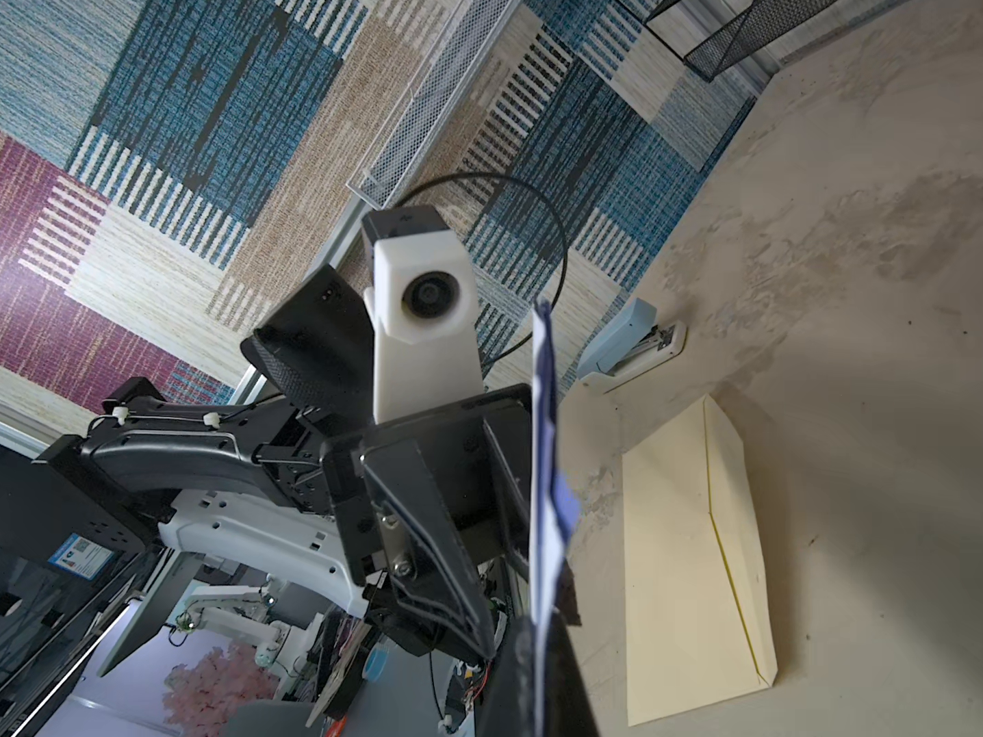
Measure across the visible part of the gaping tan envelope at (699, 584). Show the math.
Physical span ≈ 22.2 cm
Edges: (695, 402), (702, 705)
Apparent span = √((702 - 695)² + (705 - 402)²) = 303 px
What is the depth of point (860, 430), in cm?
27.9
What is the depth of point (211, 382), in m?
0.708
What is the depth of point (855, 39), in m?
0.525
